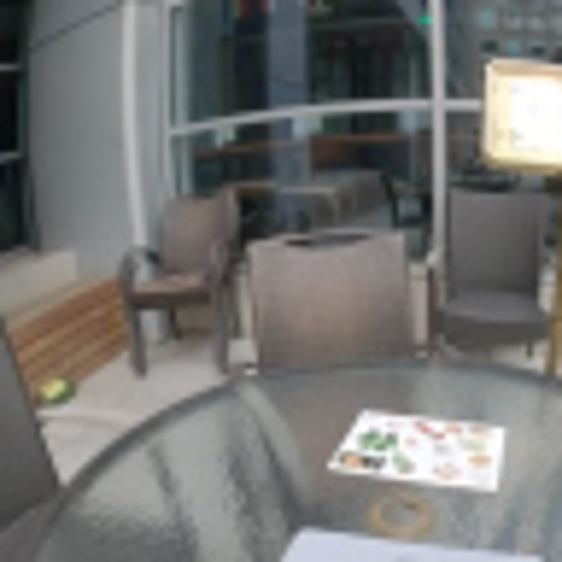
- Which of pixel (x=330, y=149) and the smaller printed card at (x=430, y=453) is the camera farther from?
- Pixel (x=330, y=149).
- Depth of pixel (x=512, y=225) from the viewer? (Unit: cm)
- About 247.4 centimeters.
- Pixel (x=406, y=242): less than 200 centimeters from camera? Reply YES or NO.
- YES.
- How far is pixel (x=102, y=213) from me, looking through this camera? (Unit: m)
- About 3.444 meters.
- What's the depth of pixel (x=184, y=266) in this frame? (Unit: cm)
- About 334.6 centimeters.
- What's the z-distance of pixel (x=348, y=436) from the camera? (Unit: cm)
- About 69.3 centimeters.
